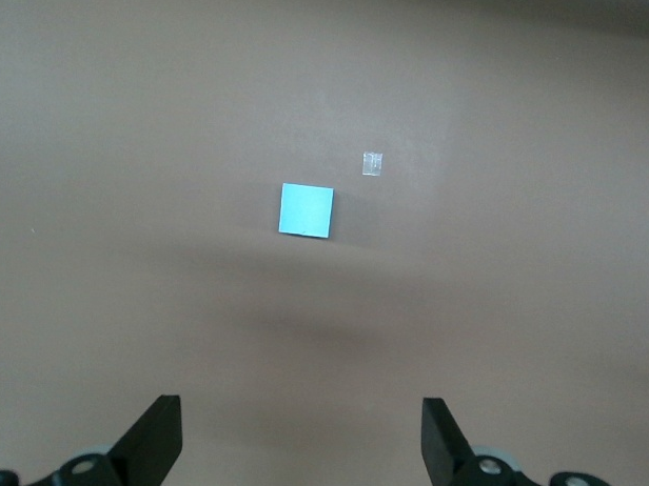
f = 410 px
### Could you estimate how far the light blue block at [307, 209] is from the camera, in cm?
It's about 53.6 cm away.

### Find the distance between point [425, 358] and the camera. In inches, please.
That's 23.2 in.

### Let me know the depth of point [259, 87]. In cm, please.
I'd estimate 53.7 cm.

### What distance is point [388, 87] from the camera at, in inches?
Its depth is about 21.1 in.

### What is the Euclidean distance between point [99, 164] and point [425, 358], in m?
approx 0.529 m

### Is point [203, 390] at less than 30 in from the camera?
Yes

